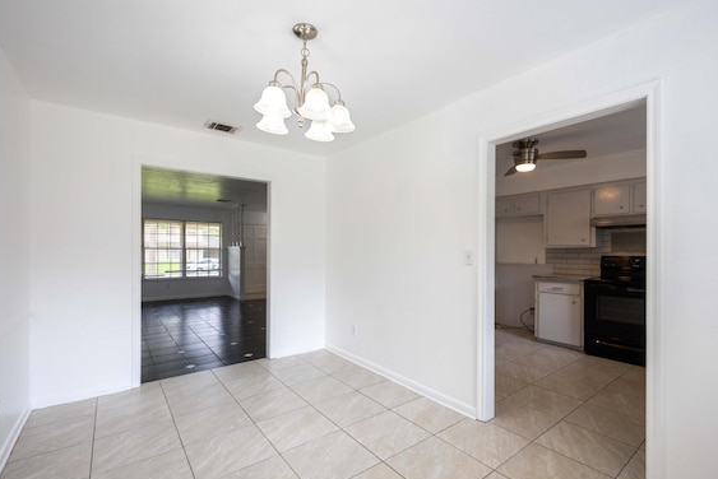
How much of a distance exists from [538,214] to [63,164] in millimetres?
5607

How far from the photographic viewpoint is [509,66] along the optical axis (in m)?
2.22

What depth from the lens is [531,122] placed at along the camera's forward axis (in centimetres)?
223

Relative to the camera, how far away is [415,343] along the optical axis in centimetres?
305

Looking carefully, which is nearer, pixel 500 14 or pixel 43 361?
pixel 500 14

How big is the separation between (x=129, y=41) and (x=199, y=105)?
85 centimetres

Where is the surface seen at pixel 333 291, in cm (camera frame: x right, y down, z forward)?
(-31, 66, 422)

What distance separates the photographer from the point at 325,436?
7.47 ft

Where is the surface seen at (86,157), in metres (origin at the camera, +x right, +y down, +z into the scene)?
(-2.38, -0.71, 3.07)

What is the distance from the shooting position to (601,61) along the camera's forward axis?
191cm

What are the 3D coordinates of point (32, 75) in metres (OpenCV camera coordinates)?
(-2.27, -1.14, 2.49)

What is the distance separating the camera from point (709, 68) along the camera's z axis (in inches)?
60.0

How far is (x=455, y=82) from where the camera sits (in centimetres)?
243

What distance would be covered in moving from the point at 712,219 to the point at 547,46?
128 cm

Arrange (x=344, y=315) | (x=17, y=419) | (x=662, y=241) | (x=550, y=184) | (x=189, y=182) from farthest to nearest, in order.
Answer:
(x=189, y=182) → (x=550, y=184) → (x=344, y=315) → (x=17, y=419) → (x=662, y=241)

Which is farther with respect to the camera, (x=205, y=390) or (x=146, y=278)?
(x=146, y=278)

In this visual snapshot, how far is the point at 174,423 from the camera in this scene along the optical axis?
98.7 inches

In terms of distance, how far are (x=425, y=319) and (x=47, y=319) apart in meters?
3.19

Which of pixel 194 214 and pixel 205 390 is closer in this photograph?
pixel 205 390

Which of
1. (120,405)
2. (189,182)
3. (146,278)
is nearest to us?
(120,405)

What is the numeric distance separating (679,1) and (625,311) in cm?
328

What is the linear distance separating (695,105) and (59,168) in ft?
14.4

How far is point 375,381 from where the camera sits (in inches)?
128
